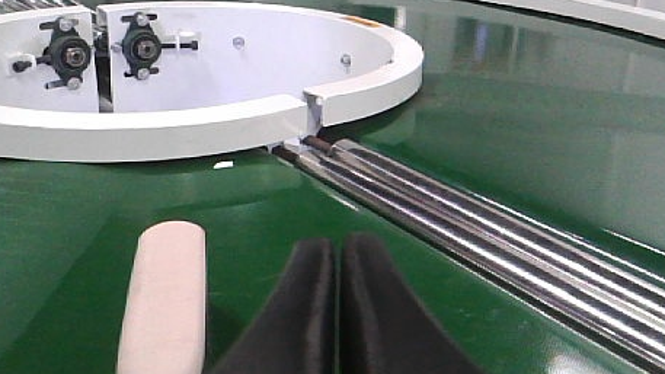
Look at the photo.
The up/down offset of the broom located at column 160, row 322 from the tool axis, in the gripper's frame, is 14 cm down.
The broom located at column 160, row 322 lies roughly 23 cm from the fingertips.
